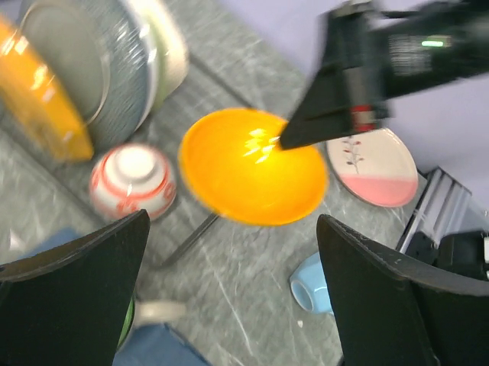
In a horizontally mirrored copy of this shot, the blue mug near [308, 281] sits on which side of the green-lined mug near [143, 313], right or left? left
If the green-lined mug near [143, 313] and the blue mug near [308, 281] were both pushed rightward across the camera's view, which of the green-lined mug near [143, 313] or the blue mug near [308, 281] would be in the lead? the blue mug
